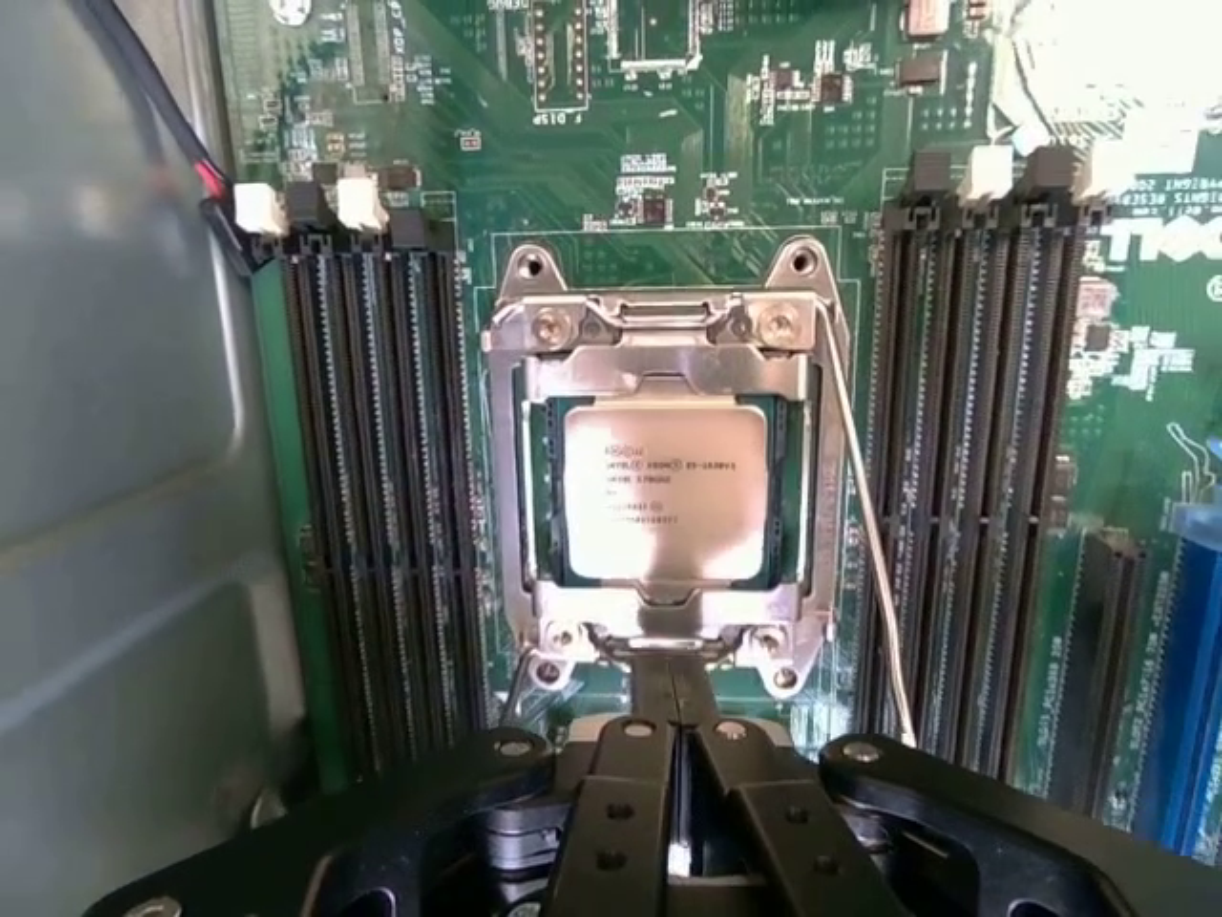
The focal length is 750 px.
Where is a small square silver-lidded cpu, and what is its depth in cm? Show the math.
Position in the image: (663, 476)
Endpoints: (564, 490), (768, 490)
Size in pixels = 768 − 564 = 204 px
Real size ≈ 4.3 cm
Distance = focal length × real size / size in pixels = 750 × 4.3 / 204 = 15.8 cm
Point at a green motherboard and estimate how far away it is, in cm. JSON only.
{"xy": [655, 142], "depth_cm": 14.9}
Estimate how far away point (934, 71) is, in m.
0.141
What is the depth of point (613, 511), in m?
0.161
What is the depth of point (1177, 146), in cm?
14.1
